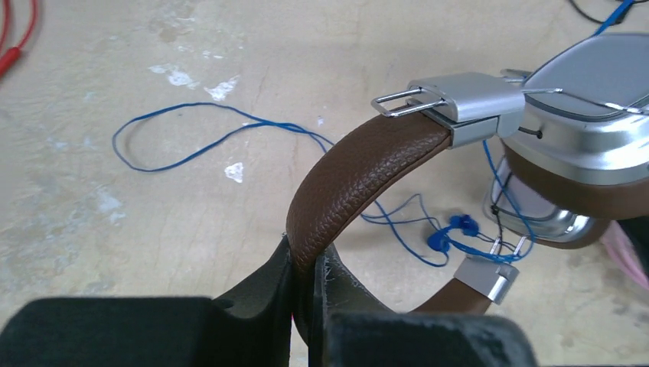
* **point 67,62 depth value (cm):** 26.7
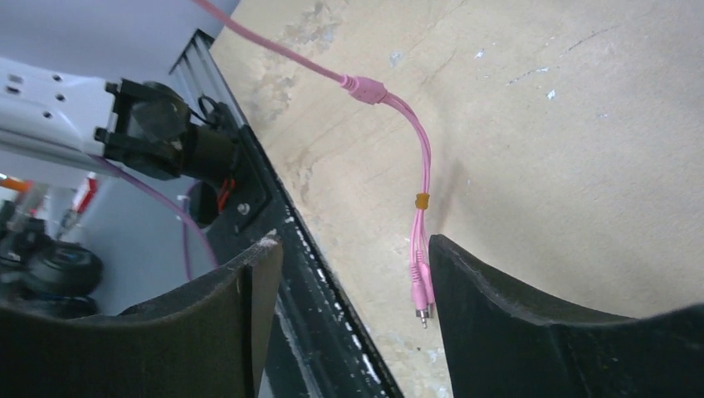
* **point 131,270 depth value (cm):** 56.8
